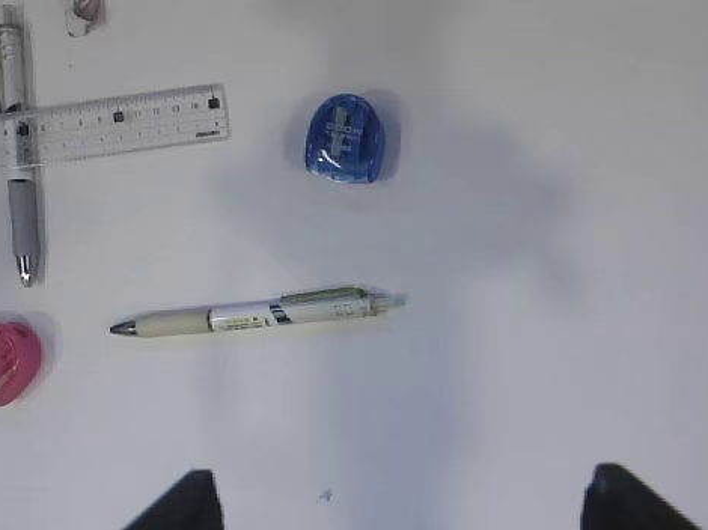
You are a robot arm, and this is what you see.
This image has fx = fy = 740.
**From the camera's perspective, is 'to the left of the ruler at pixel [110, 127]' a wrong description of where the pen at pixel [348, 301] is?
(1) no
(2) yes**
(2)

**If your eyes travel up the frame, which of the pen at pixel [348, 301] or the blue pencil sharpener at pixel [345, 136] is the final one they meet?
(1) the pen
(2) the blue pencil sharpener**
(2)

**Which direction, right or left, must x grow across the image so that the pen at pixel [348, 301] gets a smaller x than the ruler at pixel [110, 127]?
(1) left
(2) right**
(1)

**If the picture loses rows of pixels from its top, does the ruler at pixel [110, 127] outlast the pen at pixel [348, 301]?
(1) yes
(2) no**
(2)

